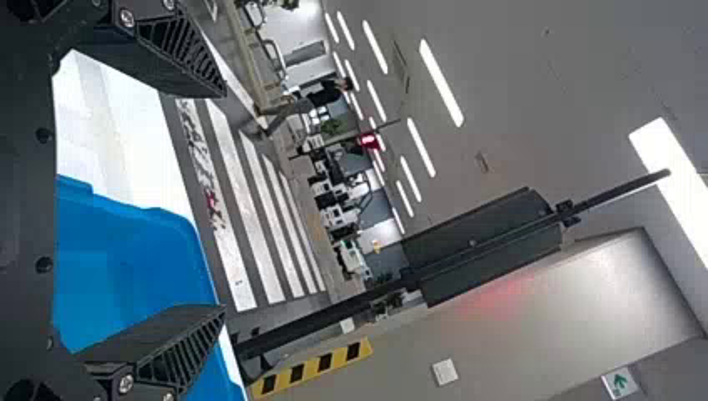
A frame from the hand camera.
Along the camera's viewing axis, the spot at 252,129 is 5.50 m out.
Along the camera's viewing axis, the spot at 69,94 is 0.44 m out.
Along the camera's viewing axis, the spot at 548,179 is 3.23 m out.
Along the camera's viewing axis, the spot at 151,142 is 0.59 m out.
